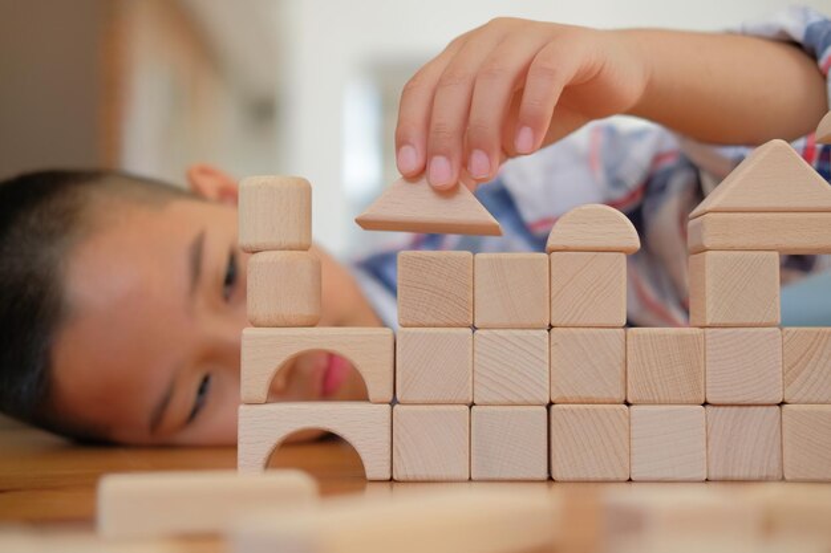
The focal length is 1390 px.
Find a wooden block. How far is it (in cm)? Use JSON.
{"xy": [193, 500], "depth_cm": 42.2}
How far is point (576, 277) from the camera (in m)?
0.526
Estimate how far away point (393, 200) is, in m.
0.534
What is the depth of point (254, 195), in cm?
53.3
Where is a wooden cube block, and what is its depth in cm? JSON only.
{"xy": [734, 289], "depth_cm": 52.6}
